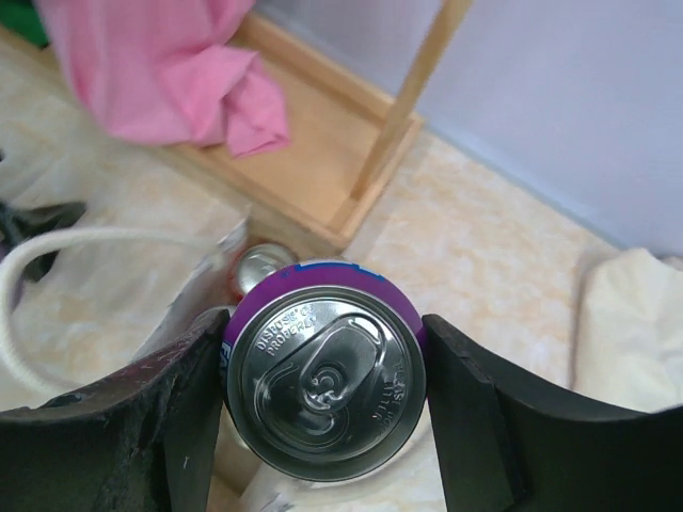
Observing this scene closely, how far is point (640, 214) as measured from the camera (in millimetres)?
603

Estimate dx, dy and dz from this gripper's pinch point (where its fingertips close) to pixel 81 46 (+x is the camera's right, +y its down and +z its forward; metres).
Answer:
(-0.200, -0.187, 0.175)

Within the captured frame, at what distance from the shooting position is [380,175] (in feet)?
1.66

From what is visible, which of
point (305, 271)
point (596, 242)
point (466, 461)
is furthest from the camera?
point (596, 242)

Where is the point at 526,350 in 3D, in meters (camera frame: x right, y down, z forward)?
(0.234, 0.115, 0.524)

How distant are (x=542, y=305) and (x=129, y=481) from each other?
1.884 ft

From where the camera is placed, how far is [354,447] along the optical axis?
0.11 m

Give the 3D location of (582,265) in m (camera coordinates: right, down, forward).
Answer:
(0.346, 0.008, 0.597)

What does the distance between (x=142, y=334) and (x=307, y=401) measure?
0.38 metres

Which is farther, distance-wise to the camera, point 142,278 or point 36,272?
point 142,278

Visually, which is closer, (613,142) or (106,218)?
(106,218)

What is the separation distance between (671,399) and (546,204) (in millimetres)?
298

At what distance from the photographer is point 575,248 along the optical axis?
607 millimetres

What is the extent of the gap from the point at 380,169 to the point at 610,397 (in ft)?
1.25

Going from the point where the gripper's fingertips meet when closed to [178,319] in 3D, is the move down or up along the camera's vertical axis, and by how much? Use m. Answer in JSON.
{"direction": "down", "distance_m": 0.027}

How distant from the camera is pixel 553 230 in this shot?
60.9cm

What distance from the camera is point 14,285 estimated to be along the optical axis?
8.65 inches

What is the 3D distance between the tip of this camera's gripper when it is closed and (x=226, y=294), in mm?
258

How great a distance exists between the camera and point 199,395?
101 millimetres

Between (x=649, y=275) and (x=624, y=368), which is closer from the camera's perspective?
(x=624, y=368)

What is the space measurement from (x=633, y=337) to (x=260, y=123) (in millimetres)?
540

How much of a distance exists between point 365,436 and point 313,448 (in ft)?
0.05

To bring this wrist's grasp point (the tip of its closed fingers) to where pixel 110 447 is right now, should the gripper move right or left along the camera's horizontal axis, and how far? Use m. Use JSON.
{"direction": "left", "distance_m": 0.031}

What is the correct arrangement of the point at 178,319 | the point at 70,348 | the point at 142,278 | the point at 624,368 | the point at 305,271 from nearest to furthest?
1. the point at 305,271
2. the point at 178,319
3. the point at 70,348
4. the point at 142,278
5. the point at 624,368

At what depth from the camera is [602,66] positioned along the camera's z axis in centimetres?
47.6

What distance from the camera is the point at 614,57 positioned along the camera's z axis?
0.46 metres

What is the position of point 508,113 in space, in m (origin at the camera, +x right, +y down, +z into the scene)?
(0.231, -0.202, 0.575)
